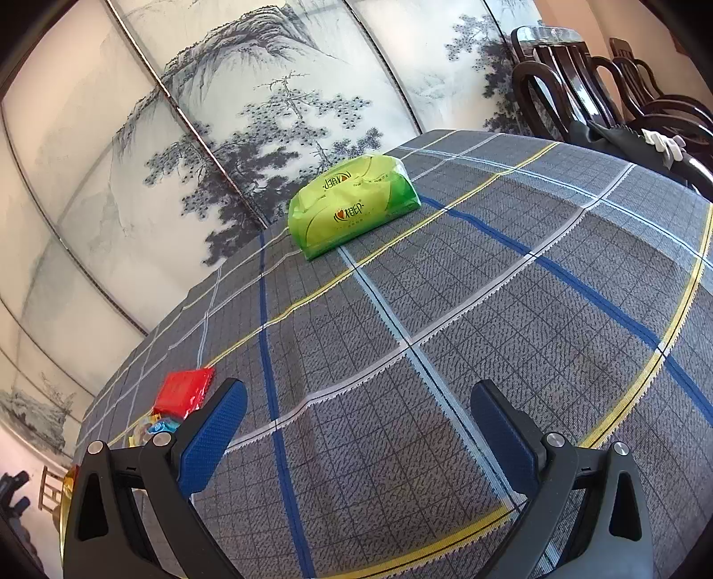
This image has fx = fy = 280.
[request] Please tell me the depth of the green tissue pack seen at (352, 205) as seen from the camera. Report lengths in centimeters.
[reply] 25.6 cm
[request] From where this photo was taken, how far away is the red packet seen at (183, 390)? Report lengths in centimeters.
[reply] 22.9 cm
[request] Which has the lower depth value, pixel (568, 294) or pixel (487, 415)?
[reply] pixel (487, 415)
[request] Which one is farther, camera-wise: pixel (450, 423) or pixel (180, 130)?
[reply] pixel (180, 130)
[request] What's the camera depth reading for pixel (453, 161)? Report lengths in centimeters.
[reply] 31.1 cm
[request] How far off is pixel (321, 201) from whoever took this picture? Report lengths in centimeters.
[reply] 26.7 cm
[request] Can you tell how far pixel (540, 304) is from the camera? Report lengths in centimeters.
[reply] 13.1 cm
